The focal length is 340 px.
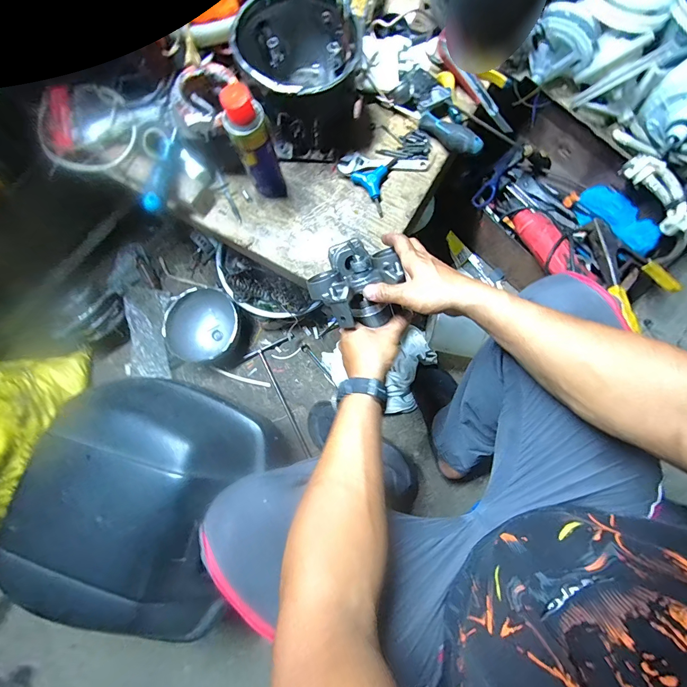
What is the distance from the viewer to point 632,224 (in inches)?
27.44

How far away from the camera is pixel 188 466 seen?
0.524 m

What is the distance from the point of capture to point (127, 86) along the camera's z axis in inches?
21.47

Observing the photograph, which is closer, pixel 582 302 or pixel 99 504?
pixel 582 302

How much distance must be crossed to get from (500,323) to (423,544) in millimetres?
284

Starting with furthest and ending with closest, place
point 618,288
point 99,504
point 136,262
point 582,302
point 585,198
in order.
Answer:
point 136,262, point 585,198, point 618,288, point 99,504, point 582,302

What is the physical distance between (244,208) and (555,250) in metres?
0.597

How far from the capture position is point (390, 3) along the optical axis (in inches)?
24.95

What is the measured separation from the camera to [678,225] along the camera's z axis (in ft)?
2.031

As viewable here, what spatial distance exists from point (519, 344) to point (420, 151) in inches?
15.33

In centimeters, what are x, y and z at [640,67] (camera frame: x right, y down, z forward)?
(54.2, -50.2, 60.5)

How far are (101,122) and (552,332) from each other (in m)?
0.708

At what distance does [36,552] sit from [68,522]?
0.201ft

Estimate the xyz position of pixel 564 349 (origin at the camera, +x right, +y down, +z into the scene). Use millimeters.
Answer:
(219, 6, 330)

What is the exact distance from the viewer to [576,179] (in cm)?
76.3

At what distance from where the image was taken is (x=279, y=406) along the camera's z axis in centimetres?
82.5

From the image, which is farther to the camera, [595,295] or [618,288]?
[618,288]

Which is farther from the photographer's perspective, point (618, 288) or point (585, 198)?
point (585, 198)

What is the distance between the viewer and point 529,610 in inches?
8.40

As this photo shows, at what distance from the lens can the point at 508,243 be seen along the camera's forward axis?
76.8 cm

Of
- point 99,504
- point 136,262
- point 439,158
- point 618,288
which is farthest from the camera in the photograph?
point 136,262

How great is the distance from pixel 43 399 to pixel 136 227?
0.465m

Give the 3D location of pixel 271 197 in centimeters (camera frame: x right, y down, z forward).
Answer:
(-11.7, -23.9, 56.8)
